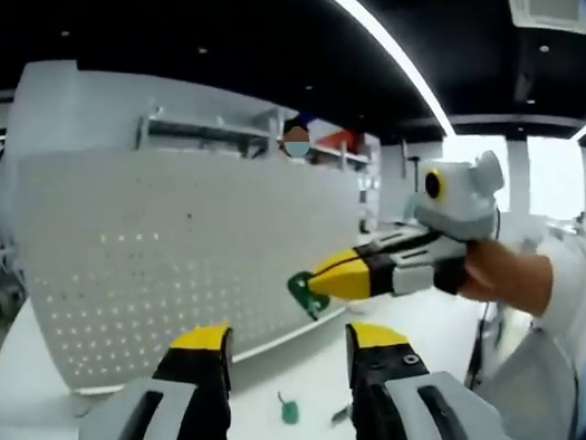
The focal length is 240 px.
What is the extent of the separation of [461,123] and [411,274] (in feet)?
18.67

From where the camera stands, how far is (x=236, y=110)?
298.3 cm

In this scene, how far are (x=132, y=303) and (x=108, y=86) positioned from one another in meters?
2.85

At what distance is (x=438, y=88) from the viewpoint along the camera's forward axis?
299.1 cm

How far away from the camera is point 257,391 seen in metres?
0.31

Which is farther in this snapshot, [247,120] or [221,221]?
[247,120]

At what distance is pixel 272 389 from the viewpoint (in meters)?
0.32

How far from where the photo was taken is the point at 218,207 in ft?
1.15

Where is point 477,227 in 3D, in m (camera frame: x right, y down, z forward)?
(0.151, 0.007, 0.151)

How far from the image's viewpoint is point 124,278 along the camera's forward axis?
0.844ft

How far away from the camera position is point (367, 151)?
16.028 ft

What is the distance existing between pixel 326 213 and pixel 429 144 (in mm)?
5633

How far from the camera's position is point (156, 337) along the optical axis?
28.8 centimetres

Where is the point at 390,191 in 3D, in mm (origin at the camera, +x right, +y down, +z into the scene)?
(2173, -626, 4977)

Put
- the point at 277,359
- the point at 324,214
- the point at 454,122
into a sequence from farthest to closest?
the point at 454,122, the point at 324,214, the point at 277,359

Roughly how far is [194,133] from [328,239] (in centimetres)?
241.3

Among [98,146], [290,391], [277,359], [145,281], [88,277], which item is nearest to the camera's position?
[88,277]

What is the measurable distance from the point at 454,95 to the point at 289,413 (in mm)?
4758

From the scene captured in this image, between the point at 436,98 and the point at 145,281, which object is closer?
the point at 145,281

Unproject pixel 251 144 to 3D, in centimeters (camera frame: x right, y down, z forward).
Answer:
(-56.2, -103.0, 310.5)

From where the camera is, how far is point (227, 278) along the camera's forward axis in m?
0.37

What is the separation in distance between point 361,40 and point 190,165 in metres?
2.78
